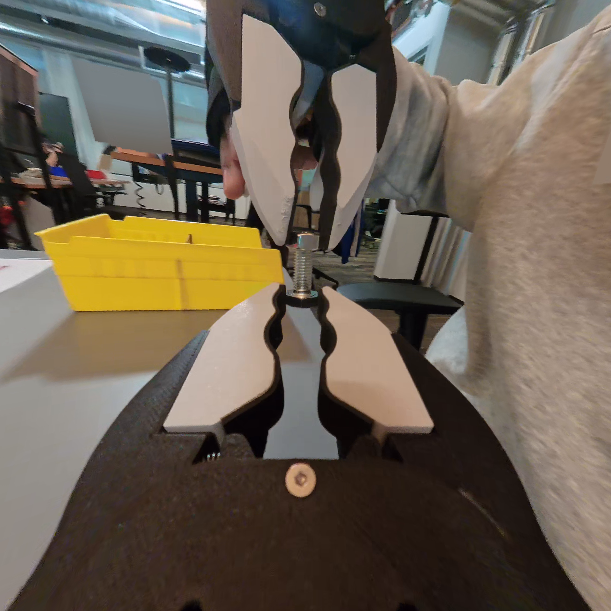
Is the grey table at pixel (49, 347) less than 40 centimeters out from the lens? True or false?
true
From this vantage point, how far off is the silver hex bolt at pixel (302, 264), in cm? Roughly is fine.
approx. 12 centimeters
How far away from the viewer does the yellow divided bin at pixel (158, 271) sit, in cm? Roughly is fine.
approx. 34 centimeters
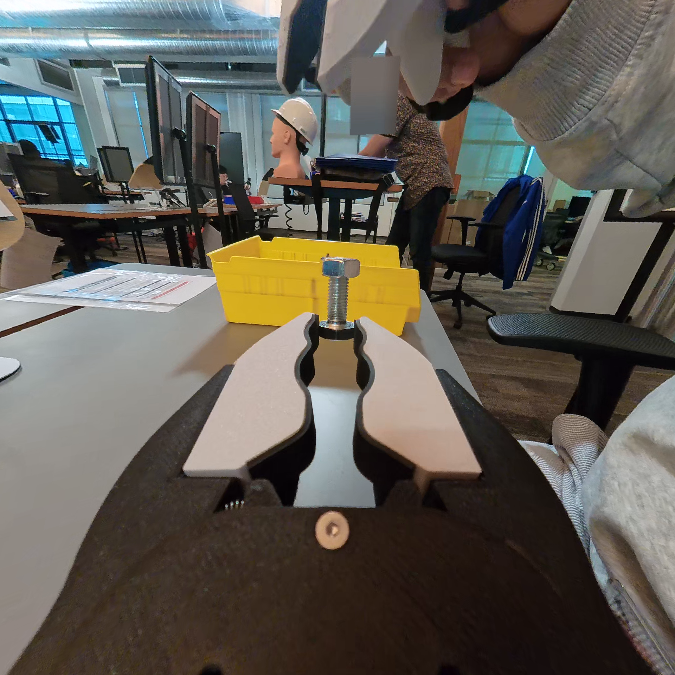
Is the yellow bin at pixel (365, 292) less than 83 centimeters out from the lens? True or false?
true
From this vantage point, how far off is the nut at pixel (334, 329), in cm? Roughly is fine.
approx. 13 centimeters
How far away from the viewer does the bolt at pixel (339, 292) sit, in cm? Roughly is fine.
approx. 13 centimeters
